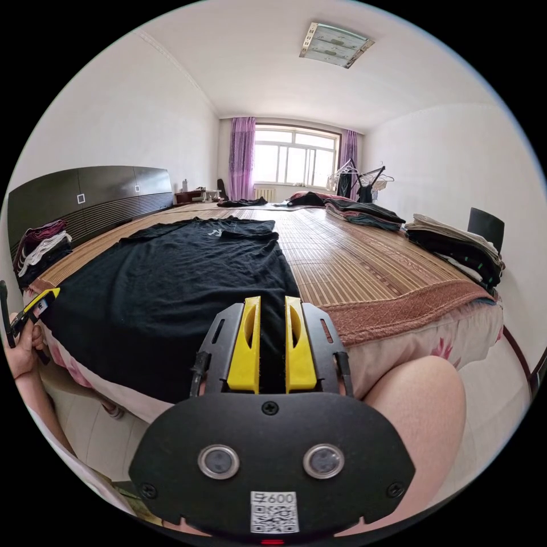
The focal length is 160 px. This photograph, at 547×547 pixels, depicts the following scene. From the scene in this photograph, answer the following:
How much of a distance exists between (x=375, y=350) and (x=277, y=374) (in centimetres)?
21.7

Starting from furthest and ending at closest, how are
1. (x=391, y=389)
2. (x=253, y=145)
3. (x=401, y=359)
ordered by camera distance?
1. (x=253, y=145)
2. (x=401, y=359)
3. (x=391, y=389)

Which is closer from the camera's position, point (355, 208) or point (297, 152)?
point (355, 208)

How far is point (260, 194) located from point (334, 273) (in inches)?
255.39

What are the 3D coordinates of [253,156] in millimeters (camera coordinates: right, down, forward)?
(-793, -4710, 5119)

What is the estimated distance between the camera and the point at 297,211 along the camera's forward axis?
2099 millimetres

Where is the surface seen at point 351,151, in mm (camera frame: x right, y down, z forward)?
(2718, -4472, 4189)

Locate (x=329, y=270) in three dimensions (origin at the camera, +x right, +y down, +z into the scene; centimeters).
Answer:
(21.0, -3.5, 59.0)

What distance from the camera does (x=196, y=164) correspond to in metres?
3.811

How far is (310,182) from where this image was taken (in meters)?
5.839

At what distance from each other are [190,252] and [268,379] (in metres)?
0.665

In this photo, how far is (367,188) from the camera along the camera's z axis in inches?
142.22

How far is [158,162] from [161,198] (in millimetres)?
815

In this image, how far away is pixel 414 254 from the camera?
0.672 m

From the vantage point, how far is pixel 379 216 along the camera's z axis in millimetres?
1538

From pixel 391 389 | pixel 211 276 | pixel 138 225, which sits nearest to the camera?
pixel 391 389

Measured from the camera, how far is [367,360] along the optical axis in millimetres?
281

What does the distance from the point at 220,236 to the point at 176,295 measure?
1.995 ft

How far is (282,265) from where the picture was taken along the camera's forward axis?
0.608 meters

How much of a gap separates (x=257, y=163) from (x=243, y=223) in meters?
5.920

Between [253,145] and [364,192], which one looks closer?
[364,192]

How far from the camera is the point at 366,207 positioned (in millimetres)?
1524

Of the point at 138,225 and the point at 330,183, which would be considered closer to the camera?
the point at 138,225
